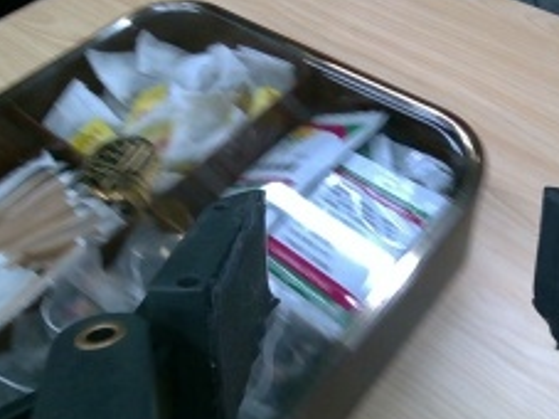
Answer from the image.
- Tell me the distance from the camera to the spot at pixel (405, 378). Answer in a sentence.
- From the lens, the spot at pixel (405, 378) is about 25.0 centimetres away.
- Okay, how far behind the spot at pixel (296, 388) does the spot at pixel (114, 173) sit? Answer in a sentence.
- The extra depth of the spot at pixel (114, 173) over the spot at pixel (296, 388) is 4.9 centimetres.
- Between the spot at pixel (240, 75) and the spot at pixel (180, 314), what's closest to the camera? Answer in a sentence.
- In this photo, of the spot at pixel (240, 75) and the spot at pixel (180, 314), the one closer to the camera is the spot at pixel (180, 314).
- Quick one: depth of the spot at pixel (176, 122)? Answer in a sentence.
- Along the camera's viewing axis, the spot at pixel (176, 122) is 30.5 centimetres out.
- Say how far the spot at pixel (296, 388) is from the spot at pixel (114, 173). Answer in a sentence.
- Going straight from the spot at pixel (296, 388) to the spot at pixel (114, 173) covers 12.1 centimetres.
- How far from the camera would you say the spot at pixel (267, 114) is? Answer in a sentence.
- The distance between the camera and the spot at pixel (267, 114) comes out to 30.2 centimetres.
